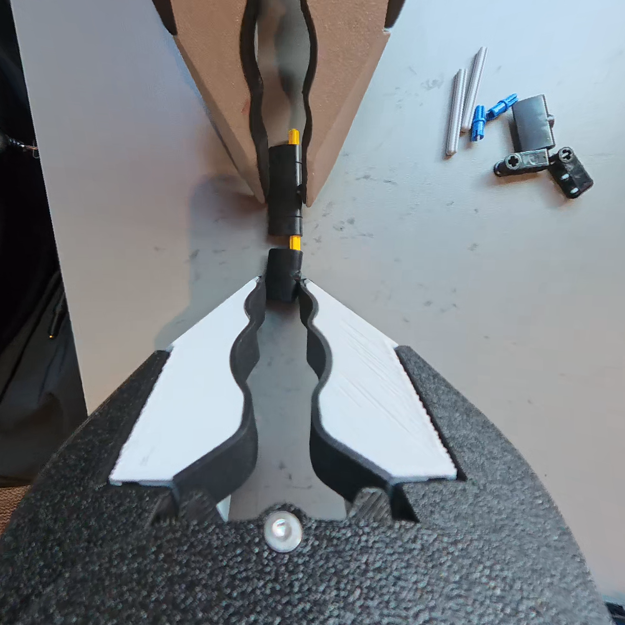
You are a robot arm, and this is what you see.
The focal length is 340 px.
Operator: Depth estimate for the small black connector near <282, 274>, please.
Robot: It's roughly 14.7 centimeters from the lens.
Operator: The spot at <163, 204> vs the spot at <359, 361>, which is nearer the lens?
Robot: The spot at <359, 361> is the nearer one.
Operator: How far away does the spot at <519, 110> sit from the point where this was shot?
Robot: The spot at <519, 110> sits about 16.5 centimeters away.
Operator: As seen in the photo, which lies farther from the camera: the spot at <319, 156> or the spot at <62, 392>?
Robot: The spot at <62, 392>, I'd say.
Operator: how far away is the spot at <581, 432> from the camera in this shot
Robot: About 17.2 centimeters.
Operator: How far off is the spot at <19, 298> from whoever took this picture?
Robot: It's about 20.8 centimeters away.
Operator: Say how far the small black connector near <282, 274> is from the spot at <319, 156>.
Robot: Close to 4.9 centimeters.
